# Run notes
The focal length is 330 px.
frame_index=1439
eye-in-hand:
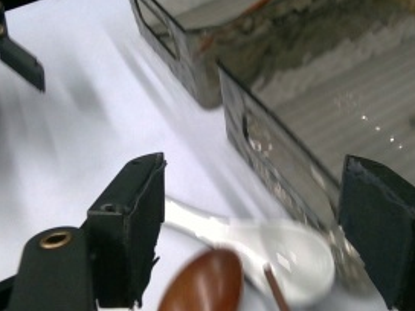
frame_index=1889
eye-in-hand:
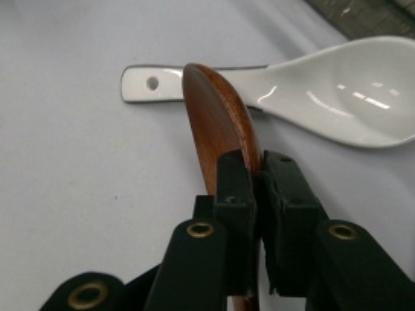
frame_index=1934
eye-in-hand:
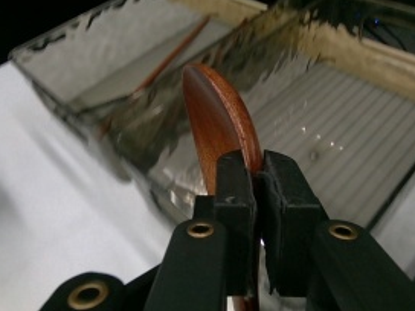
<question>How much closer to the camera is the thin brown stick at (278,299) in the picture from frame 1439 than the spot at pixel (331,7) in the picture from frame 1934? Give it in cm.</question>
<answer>14.3 cm</answer>
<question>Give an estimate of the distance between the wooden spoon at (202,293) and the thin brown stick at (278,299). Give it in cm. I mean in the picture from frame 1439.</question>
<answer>4.1 cm</answer>
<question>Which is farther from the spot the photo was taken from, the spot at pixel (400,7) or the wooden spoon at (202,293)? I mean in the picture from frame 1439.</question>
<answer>The spot at pixel (400,7)</answer>
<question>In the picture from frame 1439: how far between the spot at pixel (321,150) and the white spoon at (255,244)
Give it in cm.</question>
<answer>9.5 cm</answer>
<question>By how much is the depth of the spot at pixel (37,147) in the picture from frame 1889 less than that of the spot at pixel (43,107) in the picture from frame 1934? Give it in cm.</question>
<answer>22.8 cm</answer>
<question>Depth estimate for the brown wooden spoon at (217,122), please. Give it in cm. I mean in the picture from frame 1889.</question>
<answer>11.1 cm</answer>
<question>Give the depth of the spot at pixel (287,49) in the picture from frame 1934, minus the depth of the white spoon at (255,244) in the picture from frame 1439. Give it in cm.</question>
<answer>11.3 cm</answer>
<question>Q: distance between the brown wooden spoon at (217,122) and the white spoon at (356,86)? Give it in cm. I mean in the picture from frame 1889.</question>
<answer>6.0 cm</answer>
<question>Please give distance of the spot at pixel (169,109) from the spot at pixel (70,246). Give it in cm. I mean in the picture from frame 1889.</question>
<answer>7.1 cm</answer>
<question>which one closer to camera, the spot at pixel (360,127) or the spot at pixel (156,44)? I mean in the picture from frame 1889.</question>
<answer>The spot at pixel (360,127)</answer>
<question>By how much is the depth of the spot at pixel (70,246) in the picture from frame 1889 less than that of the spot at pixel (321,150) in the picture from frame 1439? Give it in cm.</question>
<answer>11.3 cm</answer>
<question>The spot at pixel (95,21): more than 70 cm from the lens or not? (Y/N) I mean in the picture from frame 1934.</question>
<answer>N</answer>
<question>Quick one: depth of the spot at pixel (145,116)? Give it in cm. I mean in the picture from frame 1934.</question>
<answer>26.1 cm</answer>
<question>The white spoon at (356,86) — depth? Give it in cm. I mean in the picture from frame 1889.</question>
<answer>12.8 cm</answer>
